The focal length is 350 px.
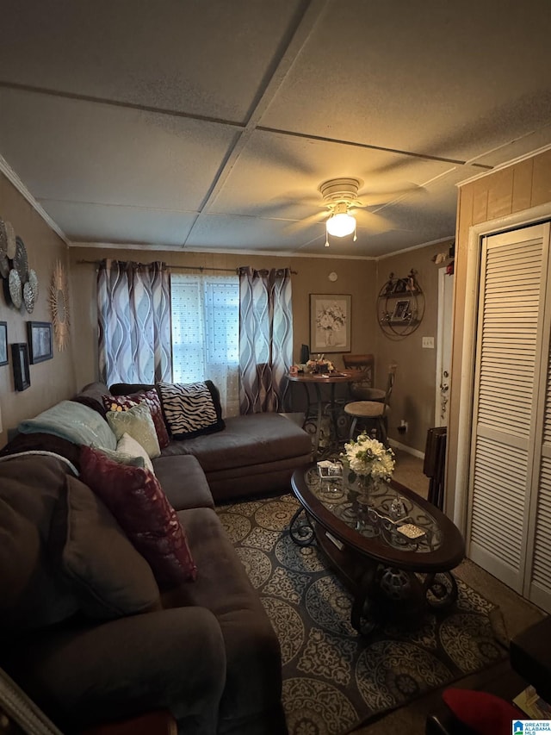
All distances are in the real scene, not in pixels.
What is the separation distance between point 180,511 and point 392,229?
2814mm

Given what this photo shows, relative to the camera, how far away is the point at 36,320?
2305 millimetres

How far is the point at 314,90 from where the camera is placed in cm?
127

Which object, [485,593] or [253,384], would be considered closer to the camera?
[485,593]

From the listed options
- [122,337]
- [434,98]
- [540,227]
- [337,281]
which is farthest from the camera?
[337,281]

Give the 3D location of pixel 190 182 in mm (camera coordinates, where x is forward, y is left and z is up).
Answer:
(2041, 488, 1065)

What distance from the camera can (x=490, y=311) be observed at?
2023 millimetres

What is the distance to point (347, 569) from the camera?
183 cm

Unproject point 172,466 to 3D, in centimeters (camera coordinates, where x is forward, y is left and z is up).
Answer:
(249, 72, -70)

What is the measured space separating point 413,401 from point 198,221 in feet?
9.54

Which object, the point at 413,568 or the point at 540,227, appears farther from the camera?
the point at 540,227

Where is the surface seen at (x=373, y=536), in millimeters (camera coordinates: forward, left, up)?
(1636, -451, -778)

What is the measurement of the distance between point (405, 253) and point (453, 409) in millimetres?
2345

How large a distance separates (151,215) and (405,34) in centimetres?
210

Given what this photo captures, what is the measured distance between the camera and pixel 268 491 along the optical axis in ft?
10.2

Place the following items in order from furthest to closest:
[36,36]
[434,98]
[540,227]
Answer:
[540,227] → [434,98] → [36,36]

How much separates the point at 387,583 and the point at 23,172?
2810 mm

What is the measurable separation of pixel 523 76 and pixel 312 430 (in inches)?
139

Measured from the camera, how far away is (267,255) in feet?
13.3

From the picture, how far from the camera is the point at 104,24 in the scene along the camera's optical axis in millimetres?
975

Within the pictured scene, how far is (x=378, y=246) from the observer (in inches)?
151

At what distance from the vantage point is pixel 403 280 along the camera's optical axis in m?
3.98
